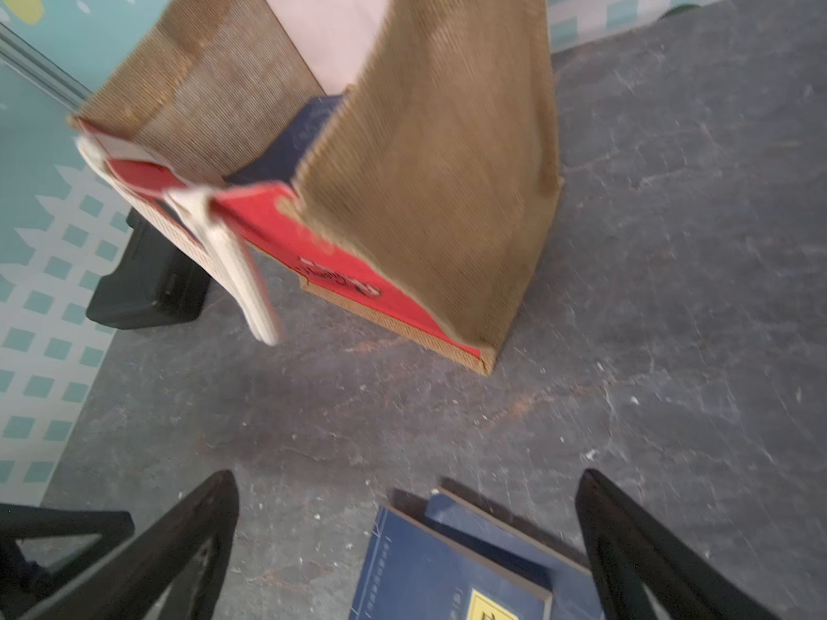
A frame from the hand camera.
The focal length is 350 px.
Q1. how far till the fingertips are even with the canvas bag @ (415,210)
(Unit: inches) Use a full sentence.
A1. Only counting the approach direction, the canvas bag @ (415,210) is forward of the fingertip plane by 3.7 inches.

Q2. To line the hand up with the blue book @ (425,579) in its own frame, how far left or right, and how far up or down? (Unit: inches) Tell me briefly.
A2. It's 0.4 inches to the right and 7.1 inches down.

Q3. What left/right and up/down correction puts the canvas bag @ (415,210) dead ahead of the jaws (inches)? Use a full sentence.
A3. For a straight-on approach to the canvas bag @ (415,210), shift the end effector 0.1 inches to the right and 2.1 inches up.

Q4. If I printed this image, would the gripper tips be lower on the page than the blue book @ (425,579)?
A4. No.

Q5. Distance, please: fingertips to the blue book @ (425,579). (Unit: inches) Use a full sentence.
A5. Right now, the blue book @ (425,579) is 7.6 inches from the gripper tips.

